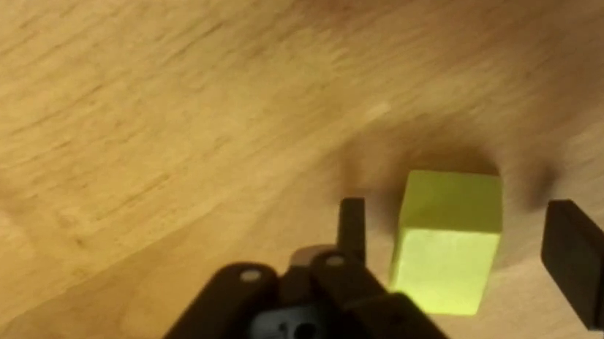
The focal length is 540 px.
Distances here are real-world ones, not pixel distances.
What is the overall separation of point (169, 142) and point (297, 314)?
0.078 meters

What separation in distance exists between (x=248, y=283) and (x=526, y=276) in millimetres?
121

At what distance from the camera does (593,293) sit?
127 mm

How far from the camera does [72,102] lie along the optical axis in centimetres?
16.5

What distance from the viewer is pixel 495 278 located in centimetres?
19.1

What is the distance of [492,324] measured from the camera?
20.5cm

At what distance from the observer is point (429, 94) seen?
5.97 inches

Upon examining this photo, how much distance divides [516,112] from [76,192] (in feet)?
0.468

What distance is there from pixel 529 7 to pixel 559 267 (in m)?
0.075

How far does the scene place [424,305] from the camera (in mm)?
161

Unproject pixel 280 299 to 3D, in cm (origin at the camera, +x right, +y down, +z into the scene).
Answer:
(-0.4, 2.8, 11.7)

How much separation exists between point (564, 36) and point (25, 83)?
0.496 feet

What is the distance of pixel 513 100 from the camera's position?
15.0cm

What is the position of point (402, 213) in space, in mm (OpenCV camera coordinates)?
(29, 13, 151)

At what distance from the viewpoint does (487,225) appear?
0.145 m

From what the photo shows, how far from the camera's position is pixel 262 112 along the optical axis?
160 mm

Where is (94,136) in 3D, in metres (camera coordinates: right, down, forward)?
(-0.063, -0.010, 0.171)

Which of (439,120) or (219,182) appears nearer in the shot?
(439,120)
